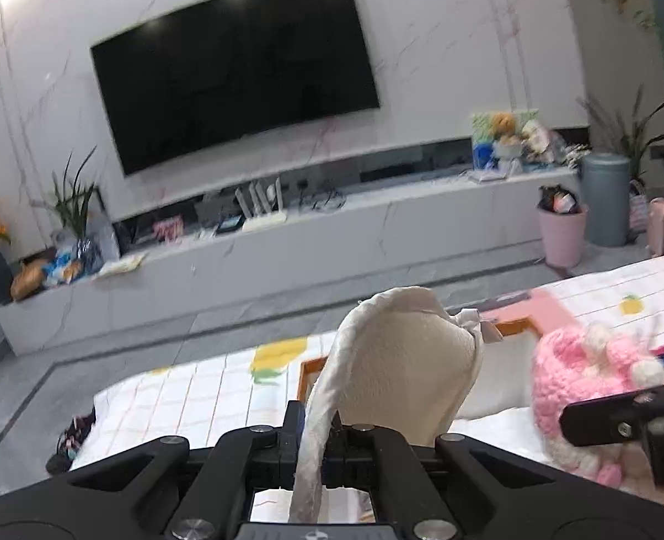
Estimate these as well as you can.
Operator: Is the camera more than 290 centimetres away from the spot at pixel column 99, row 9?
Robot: no
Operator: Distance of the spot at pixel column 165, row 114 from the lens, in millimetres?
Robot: 1613 millimetres or so.
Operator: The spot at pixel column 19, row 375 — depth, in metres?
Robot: Looks like 1.65 metres.
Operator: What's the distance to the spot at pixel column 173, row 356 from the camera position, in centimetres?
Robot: Estimated at 149 centimetres.
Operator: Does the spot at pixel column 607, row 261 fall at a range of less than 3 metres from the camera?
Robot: yes
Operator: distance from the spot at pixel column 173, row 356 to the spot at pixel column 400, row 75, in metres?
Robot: The distance is about 1.52 metres.
